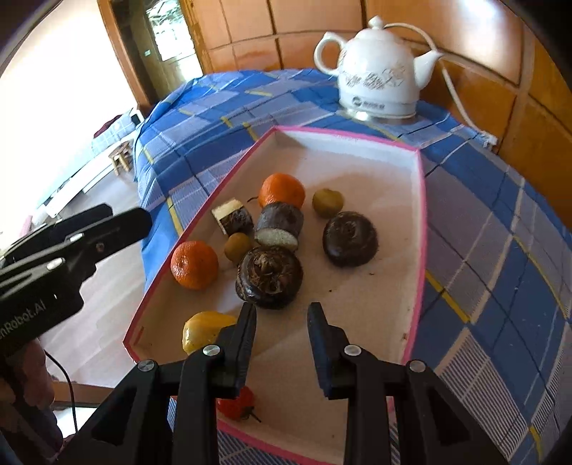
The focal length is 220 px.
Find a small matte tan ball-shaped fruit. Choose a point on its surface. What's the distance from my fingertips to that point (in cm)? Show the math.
Where the fingertips would meet: pixel (283, 310), depth: about 12.9 cm
Small matte tan ball-shaped fruit: pixel (326, 200), depth: about 18.2 cm
Ahead = object depth - fingertip depth = 18.2 - 12.9 = 5.3 cm
Right of the fingertips: about 3.7 cm
Down from the fingertips: about -7.8 cm
Total distance = sqrt(ahead^2 + right^2 + down^2) = sqrt(5.3^2 + 3.7^2 + (-7.8)^2) = 10.1 cm
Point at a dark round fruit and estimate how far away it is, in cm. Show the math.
Position in the image: (350, 236)
Opposite edges: (322, 239), (377, 239)
Span in the image = 377 - 322 = 55 px
True span: about 4.1 cm
Depth = focal length * true span / span in the image = 220 * 4.1 / 55 = 16.4 cm
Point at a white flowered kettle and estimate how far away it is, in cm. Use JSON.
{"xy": [382, 79], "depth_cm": 23.3}
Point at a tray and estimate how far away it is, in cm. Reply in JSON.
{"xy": [374, 300], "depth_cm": 15.0}
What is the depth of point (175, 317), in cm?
16.7
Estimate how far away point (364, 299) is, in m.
0.15
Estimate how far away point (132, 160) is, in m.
1.54
